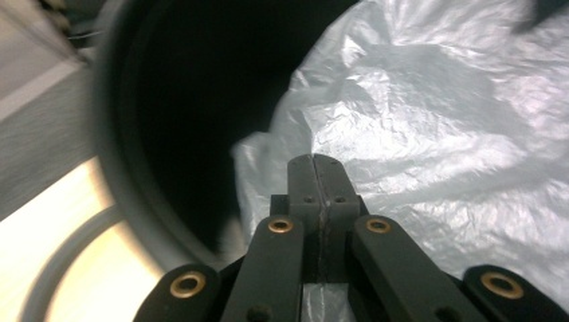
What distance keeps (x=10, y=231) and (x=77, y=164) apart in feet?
3.02

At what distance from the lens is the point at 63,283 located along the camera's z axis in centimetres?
33.2

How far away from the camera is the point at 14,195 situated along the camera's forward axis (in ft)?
3.58

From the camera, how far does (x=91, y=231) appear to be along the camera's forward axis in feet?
1.15

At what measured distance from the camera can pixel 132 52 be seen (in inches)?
5.32

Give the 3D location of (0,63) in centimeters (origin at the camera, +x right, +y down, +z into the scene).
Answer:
(-131.8, -45.2, 134.6)

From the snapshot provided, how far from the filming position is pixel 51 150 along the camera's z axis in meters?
1.17

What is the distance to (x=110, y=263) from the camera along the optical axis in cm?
34.1

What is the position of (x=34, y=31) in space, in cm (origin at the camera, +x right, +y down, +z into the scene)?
(-93.5, -48.4, 107.9)

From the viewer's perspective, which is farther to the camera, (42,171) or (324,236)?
(42,171)

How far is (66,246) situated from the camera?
1.126 feet

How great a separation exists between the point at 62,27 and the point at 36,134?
1.850 ft

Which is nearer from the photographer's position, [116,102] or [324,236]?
[324,236]

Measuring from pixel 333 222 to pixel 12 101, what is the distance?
1.75 metres

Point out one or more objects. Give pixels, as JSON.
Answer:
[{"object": "plastic bag", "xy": [435, 146]}]

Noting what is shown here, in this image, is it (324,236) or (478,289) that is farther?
(324,236)

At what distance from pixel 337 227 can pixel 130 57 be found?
121mm

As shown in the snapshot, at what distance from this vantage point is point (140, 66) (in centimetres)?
13.8
